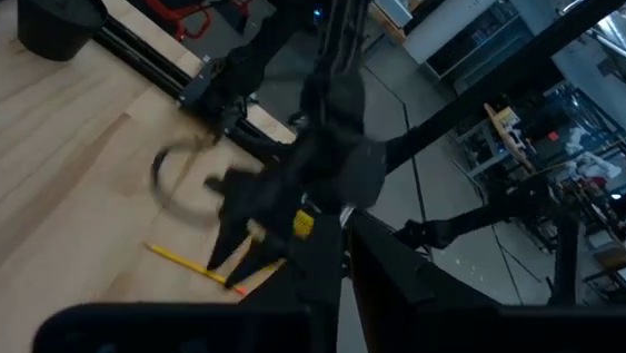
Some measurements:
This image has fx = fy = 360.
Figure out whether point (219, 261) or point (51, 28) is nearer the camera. point (219, 261)
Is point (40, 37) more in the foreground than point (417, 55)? yes
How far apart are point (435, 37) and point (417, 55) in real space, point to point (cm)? about 35.8cm
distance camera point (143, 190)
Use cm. about 56.9cm
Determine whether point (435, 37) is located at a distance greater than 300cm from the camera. yes
